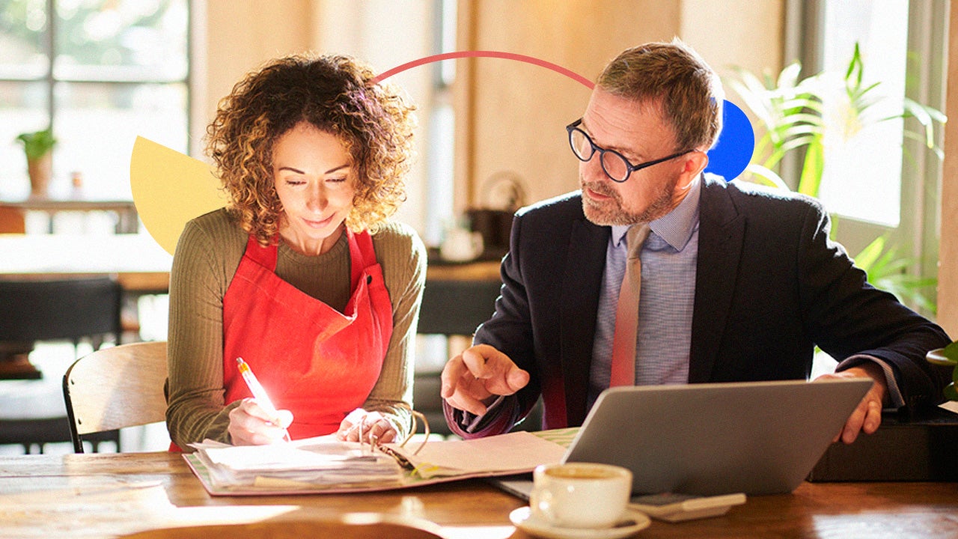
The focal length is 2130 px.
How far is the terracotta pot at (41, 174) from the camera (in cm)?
935.1
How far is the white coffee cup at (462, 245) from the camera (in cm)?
541.1
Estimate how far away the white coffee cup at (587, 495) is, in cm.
258.9
